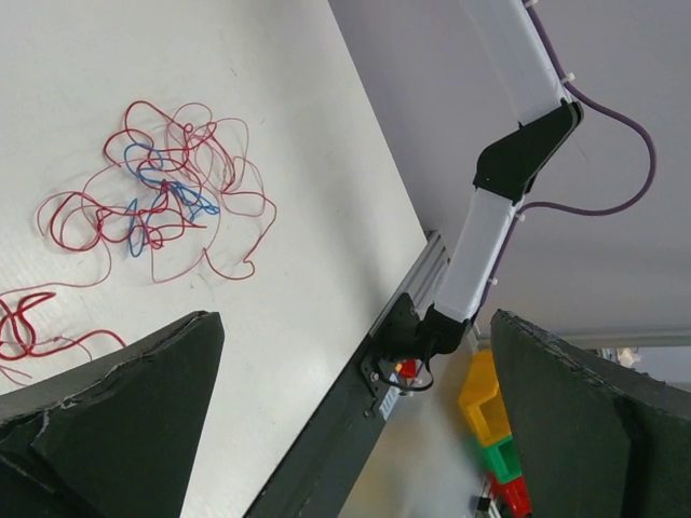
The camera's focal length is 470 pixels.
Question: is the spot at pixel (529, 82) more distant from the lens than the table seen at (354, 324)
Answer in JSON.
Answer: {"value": false}

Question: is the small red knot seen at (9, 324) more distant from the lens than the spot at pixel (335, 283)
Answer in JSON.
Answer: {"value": false}

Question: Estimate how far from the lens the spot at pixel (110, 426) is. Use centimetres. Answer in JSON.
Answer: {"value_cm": 8.3}

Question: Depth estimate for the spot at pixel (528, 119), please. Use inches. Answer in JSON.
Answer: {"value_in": 20.9}

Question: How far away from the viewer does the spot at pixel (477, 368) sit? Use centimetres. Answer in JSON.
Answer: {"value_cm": 102.3}

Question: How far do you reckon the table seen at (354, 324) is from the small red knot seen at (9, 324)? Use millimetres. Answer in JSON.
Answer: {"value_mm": 451}

